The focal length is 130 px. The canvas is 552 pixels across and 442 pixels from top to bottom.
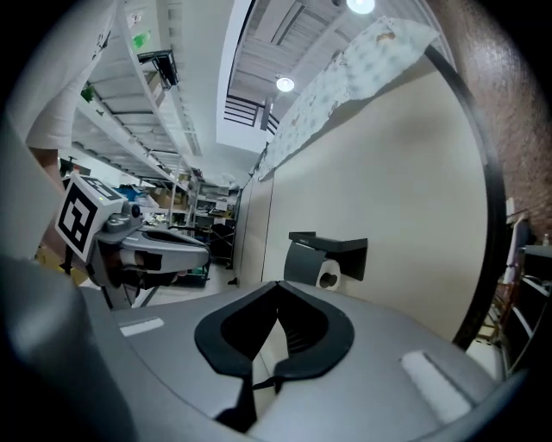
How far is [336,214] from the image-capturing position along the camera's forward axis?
1.100 ft

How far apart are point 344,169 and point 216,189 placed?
3.785 meters

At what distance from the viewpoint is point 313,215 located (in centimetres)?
43.0

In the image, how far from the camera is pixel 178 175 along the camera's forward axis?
241.8 cm

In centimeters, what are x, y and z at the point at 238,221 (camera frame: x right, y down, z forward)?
(-73.9, 6.9, 248.7)

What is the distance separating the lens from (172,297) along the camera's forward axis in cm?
118.5

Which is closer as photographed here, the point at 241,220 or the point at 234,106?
the point at 241,220

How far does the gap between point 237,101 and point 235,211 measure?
3254mm

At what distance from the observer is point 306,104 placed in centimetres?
52.2

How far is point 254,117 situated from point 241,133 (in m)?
0.879

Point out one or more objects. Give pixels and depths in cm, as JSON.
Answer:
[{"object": "toilet paper roll", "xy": [329, 275], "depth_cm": 24.4}]

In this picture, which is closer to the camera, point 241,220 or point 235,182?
point 241,220

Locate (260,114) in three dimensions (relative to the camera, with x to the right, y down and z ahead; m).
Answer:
(-0.449, -3.049, 3.221)

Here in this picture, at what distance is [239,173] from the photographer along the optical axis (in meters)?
3.577

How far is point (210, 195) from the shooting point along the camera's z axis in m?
3.489

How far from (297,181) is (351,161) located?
0.290 meters

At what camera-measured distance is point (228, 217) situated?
11.701 ft

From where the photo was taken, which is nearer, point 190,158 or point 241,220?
point 241,220
